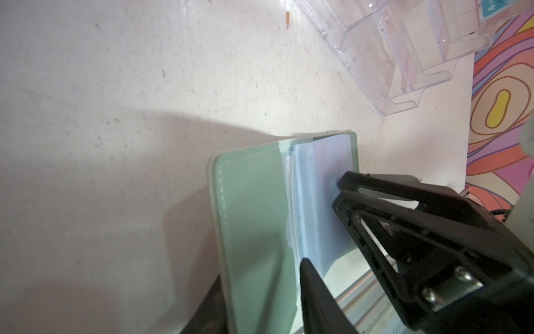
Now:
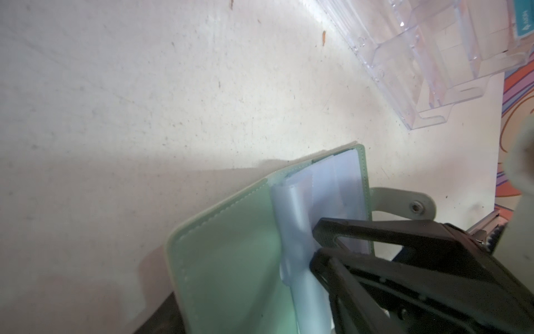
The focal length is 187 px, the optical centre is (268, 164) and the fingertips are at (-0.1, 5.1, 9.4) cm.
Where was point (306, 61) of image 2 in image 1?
[269, 45]
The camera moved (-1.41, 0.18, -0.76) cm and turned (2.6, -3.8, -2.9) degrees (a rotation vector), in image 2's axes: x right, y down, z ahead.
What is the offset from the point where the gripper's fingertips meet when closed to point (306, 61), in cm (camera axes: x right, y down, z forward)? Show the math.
Same point in image 1: (269, 45)
Lens distortion: small
With the camera's turn undone = (269, 45) rotated by (-2.6, 3.8, 2.9) degrees = (287, 57)
Disparity in x = 287 − 306 = -19 px
Pixels from centre = 287 − 268 = 19 px
Depth = (focal length × move right − pixels from centre × move ahead) ÷ disparity = (187 × (-1.41) − 19 × (-0.76)) ÷ (-19) = (-263.67 − (-14.44)) ÷ (-19) = -249.23 ÷ (-19) = 13.1 cm
Right of the camera ≈ 2.7 cm
Down from the camera ≈ -6.7 cm
From the fingertips = (right, down, depth) − fingertips = (2.7, -6.7, 13.1) − (-0.1, 5.1, 9.4) = (2.8, -11.8, 3.7) cm
Between the fingers? no
